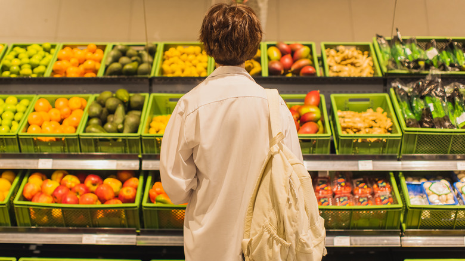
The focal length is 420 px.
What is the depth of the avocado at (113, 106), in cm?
280.5
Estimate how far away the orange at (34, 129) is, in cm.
270.0
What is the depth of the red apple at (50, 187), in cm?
277.5
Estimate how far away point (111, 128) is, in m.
2.704
